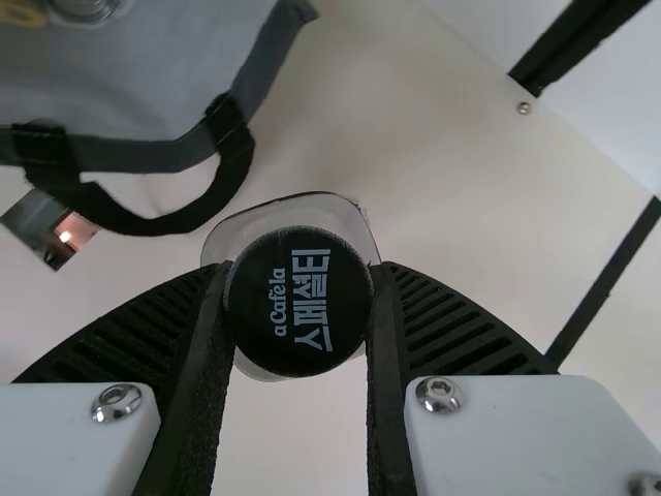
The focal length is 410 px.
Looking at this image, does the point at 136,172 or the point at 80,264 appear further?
the point at 80,264

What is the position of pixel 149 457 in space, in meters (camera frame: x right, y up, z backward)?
(-0.027, -0.031, -0.060)

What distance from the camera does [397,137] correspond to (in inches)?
15.56

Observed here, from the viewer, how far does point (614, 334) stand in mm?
386

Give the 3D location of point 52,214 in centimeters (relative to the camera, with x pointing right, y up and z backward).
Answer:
(-24.7, 2.9, -35.6)

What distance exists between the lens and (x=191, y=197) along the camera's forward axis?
1.208ft

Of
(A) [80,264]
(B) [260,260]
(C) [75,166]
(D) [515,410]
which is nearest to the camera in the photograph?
(D) [515,410]

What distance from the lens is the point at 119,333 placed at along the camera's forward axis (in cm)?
8.5

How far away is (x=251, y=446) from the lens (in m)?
0.341

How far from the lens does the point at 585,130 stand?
406 millimetres

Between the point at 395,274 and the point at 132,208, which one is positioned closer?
the point at 395,274

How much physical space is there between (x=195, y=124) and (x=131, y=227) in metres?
0.131

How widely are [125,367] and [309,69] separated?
0.377 metres

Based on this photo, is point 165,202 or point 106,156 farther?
point 165,202

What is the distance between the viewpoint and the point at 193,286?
0.346 feet

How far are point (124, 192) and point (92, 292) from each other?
9.2 cm

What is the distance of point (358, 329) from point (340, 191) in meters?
0.291

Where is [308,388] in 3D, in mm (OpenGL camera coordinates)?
(-20, -122, -352)

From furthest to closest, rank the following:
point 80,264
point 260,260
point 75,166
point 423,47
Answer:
point 423,47 > point 80,264 > point 75,166 > point 260,260

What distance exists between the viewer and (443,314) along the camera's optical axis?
0.093m

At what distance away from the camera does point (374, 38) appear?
40.9 cm

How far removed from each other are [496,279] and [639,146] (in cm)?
18.4

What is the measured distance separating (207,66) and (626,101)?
35.4cm
